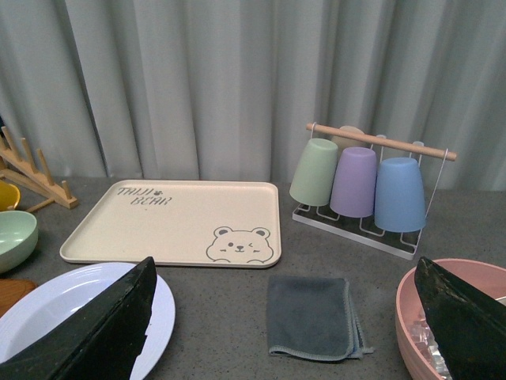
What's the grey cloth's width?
About 12.3 centimetres.
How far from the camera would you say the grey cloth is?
About 41.6 centimetres.
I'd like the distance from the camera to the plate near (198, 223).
About 62.9 centimetres.
